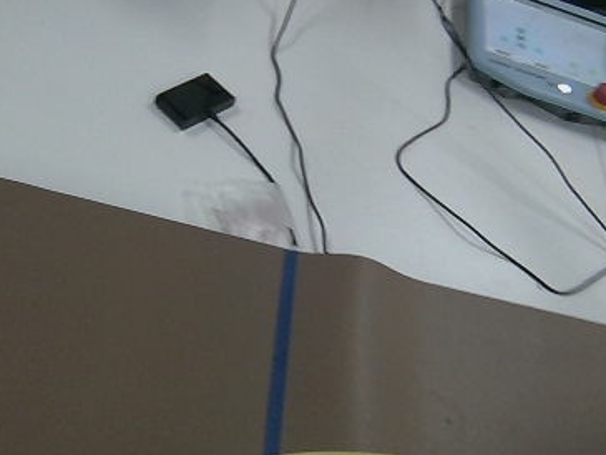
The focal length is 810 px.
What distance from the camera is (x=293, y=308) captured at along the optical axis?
1.819 feet

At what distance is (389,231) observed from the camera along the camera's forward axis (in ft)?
2.163

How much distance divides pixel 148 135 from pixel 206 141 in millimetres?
47

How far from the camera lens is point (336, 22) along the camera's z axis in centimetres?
85.2

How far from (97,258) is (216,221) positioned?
0.316 ft

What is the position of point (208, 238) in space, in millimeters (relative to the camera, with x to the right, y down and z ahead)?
(-65, 8, 575)

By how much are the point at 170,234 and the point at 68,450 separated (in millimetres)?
168

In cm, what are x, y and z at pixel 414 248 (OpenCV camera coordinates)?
(9.0, 1.7, 65.6)

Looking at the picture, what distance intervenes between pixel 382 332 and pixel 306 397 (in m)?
0.080

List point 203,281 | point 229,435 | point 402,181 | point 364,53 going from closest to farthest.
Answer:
point 229,435
point 203,281
point 402,181
point 364,53

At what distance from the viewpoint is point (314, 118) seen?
0.745m

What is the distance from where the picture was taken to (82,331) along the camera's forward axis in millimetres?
500

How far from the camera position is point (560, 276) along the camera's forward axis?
2.270ft

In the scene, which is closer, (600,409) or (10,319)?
(10,319)

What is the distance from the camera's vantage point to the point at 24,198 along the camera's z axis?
0.551 metres

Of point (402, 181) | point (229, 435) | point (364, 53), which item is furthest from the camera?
point (364, 53)

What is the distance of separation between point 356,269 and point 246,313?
95 millimetres

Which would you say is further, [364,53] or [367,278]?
[364,53]

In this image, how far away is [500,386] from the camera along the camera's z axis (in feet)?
1.842

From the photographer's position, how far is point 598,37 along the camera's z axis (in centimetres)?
94.0

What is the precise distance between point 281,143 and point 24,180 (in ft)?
0.719

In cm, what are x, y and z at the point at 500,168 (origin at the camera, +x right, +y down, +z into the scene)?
(19.3, -5.8, 78.4)

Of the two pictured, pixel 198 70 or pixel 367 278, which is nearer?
pixel 367 278
